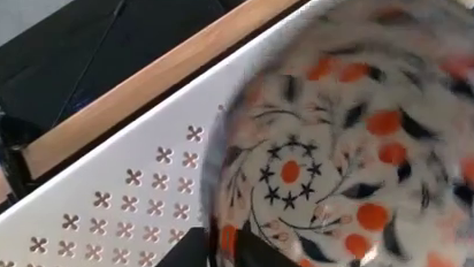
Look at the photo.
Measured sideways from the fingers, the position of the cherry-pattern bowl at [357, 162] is 1.7 in right.
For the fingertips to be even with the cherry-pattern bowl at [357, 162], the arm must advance 0.9 in.
